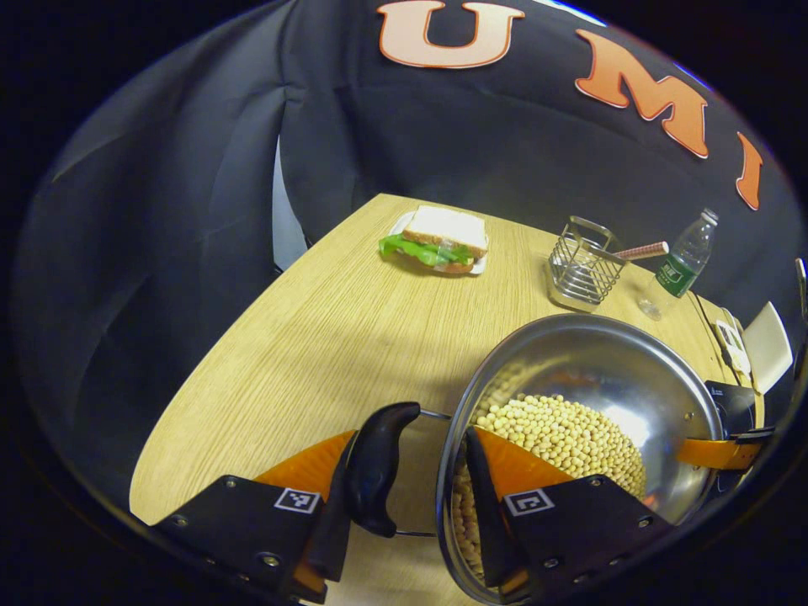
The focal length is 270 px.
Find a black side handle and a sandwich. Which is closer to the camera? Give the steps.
Black side handle: at (374, 449), depth ~ 10.8 cm
Sandwich: at (442, 238), depth ~ 30.8 cm
Depths: 10.8 < 30.8
Answer: black side handle
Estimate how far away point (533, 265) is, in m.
0.380
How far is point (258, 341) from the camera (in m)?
0.237
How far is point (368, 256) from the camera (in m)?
0.357
